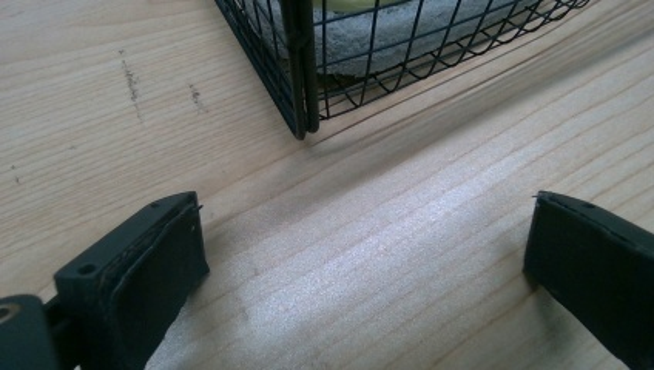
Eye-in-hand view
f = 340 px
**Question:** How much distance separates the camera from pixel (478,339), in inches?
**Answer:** 3.5

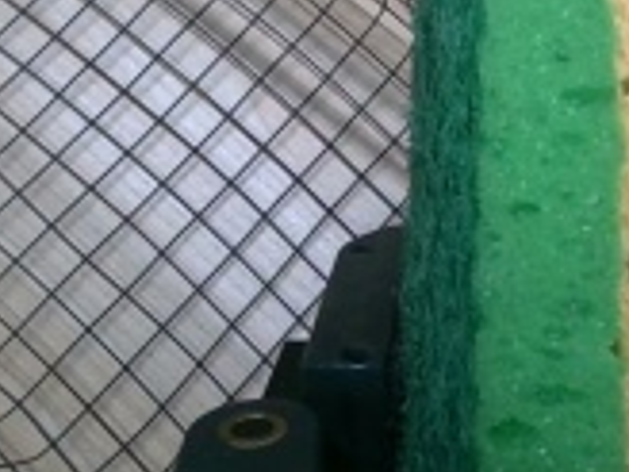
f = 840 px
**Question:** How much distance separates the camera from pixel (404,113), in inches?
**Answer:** 8.8

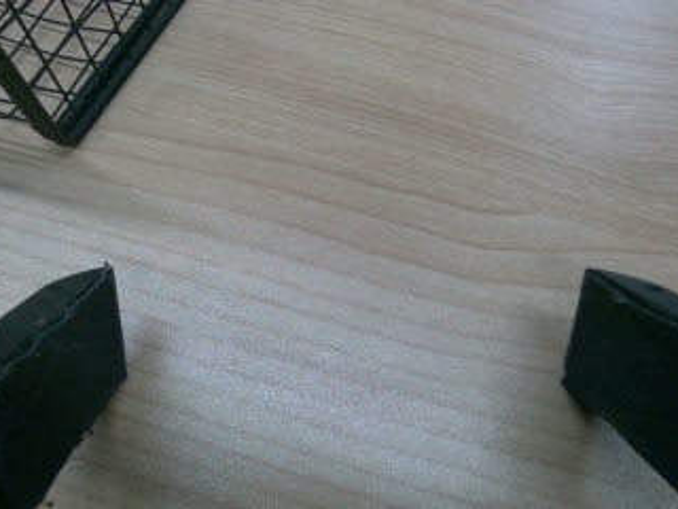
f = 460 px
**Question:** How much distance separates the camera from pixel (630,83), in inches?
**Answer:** 5.5

